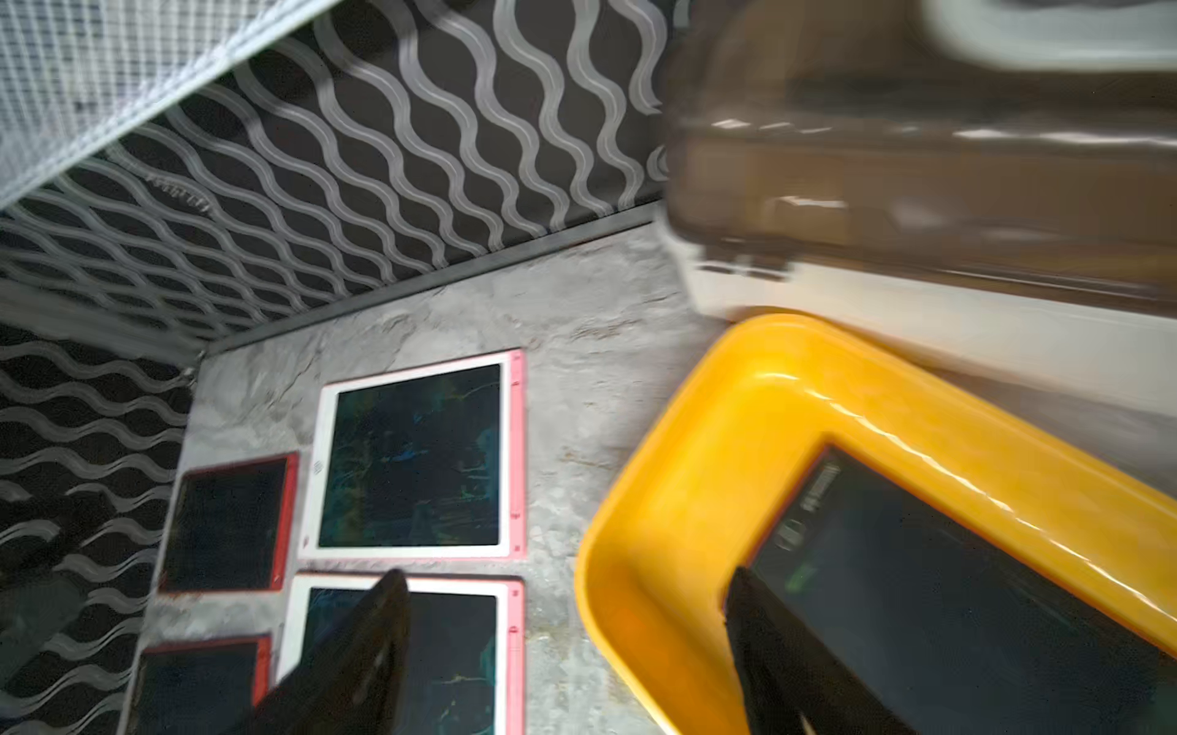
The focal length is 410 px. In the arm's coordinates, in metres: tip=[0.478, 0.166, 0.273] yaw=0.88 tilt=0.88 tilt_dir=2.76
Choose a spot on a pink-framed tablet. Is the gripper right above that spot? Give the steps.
Pink-framed tablet: pixel (418, 455)
Going straight down, the gripper lands at: (689, 548)
Offset right in the image ≈ -0.274 m
Offset up in the image ≈ 0.081 m
Image right, in the arm's axes = (cos(yaw), sin(yaw)) = (cos(0.88), sin(0.88)) = (0.637, 0.771)
Image up, in the arm's axes = (-sin(yaw), cos(yaw)) = (-0.771, 0.637)
Move = offset right × image right + offset up × image up = -0.274 × (0.637, 0.771) + 0.081 × (-0.771, 0.637) = (-0.237, -0.160) m
Target = tip + move = (0.478, 0.166) + (-0.237, -0.160) = (0.241, 0.006) m
Distance to move = √((-0.237)² + (-0.160)²) = 0.286 m
Lined up (within 0.02 m)? 0.286 ≥ 0.02, so no
